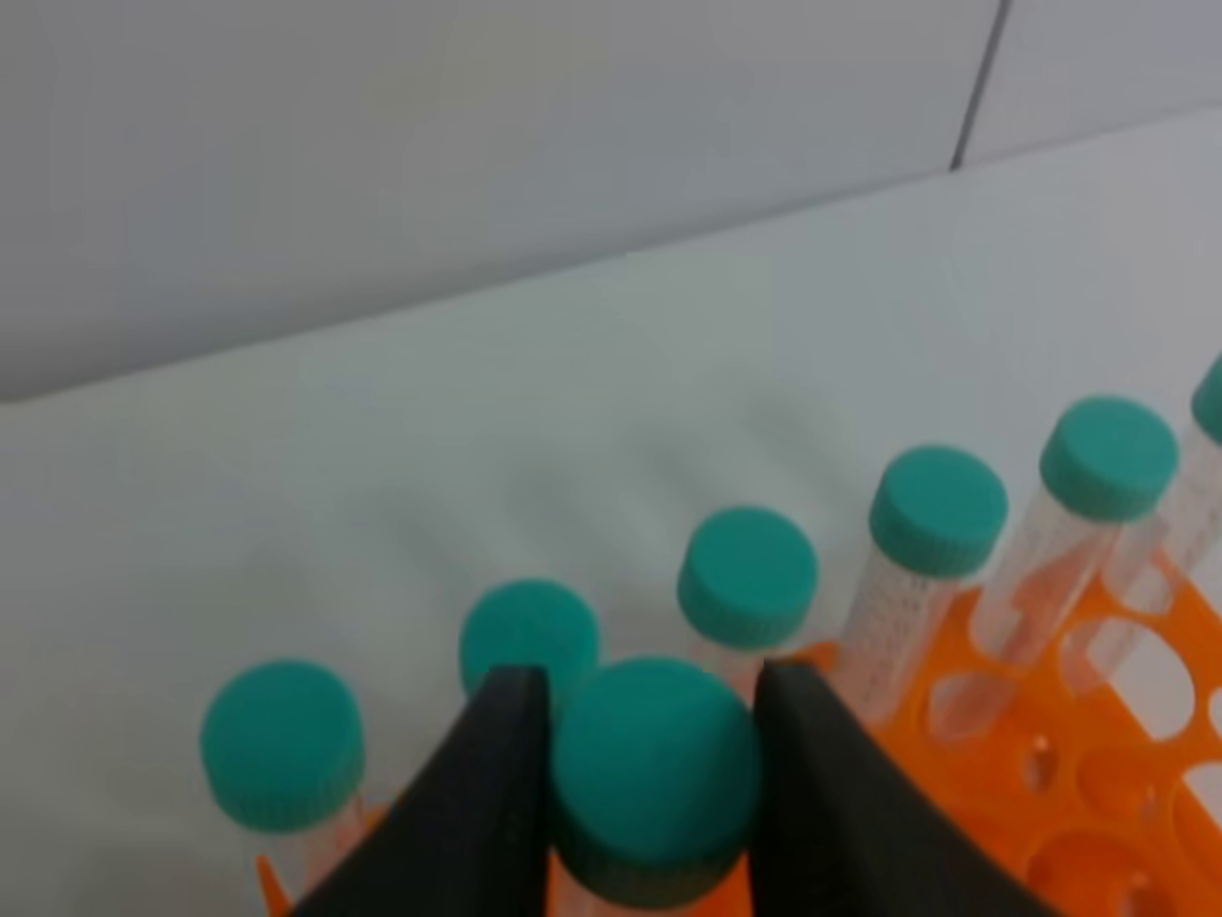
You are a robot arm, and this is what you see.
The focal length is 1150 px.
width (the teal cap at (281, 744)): 0.021 meters.
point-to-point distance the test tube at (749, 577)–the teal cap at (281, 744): 0.072 meters.
